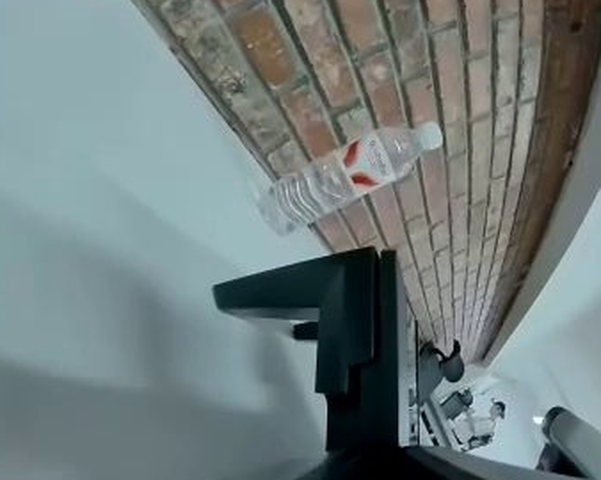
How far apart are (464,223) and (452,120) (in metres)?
0.320

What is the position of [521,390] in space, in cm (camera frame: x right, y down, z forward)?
(301.9, 196.1, 246.5)

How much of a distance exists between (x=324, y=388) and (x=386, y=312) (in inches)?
1.64

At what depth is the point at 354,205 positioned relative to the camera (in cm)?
54.3

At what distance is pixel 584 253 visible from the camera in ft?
2.088

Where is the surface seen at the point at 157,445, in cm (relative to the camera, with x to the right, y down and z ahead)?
(-5.6, 6.6, 7.6)

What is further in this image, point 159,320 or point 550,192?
point 550,192

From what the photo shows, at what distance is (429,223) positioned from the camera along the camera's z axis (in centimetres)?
62.2

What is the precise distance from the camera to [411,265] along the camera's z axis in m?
0.731

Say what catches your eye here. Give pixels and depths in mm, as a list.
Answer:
- dark handset (338, 336): 106 mm

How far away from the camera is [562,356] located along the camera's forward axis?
1913mm

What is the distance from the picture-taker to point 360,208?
55.3 cm

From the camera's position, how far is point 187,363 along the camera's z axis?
0.114 metres

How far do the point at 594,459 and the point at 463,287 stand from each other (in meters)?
0.973

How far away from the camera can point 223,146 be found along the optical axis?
13.11 inches

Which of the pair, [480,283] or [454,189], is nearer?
[454,189]

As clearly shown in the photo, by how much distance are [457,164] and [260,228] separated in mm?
444

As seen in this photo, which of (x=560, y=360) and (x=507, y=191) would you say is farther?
(x=560, y=360)
